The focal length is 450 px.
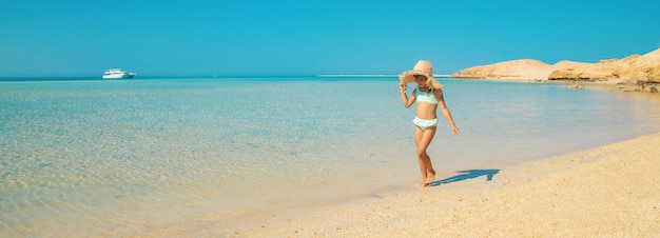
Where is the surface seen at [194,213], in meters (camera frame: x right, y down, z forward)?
(-1.61, 1.12, 5.36)

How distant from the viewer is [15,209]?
548 cm

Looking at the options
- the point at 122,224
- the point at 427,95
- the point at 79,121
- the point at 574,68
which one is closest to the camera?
the point at 122,224

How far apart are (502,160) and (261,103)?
16401mm

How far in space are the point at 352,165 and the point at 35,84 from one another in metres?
67.3

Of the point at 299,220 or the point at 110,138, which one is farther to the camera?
the point at 110,138

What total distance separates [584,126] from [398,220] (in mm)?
10894

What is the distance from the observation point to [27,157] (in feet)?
28.1

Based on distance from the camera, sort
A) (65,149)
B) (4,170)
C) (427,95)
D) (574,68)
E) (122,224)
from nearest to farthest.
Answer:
(122,224), (427,95), (4,170), (65,149), (574,68)

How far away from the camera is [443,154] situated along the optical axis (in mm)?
9023

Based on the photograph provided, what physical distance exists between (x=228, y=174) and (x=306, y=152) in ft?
7.25

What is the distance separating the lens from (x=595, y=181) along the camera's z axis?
230 inches

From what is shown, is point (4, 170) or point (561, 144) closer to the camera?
point (4, 170)

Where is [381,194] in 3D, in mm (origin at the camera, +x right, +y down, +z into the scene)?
(693, 1022, 6098)

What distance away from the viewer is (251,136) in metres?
11.4

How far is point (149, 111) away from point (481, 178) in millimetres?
15309

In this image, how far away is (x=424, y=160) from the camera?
6.29 meters

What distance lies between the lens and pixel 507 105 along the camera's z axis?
70.7ft

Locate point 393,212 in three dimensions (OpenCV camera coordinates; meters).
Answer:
(0.72, 1.06, 5.09)

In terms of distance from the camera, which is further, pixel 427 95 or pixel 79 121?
pixel 79 121

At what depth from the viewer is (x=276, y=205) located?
5676 mm

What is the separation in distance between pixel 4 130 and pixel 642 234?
47.4 feet

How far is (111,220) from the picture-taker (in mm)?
5098
